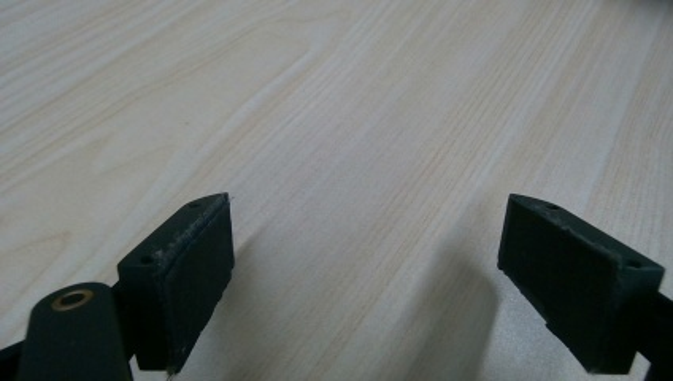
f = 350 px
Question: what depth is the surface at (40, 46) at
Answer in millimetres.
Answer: 147

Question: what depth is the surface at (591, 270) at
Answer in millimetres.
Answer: 67

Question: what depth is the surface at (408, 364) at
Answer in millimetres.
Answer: 95

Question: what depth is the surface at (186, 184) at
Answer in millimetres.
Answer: 118

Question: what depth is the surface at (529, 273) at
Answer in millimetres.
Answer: 83

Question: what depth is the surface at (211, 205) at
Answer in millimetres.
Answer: 81

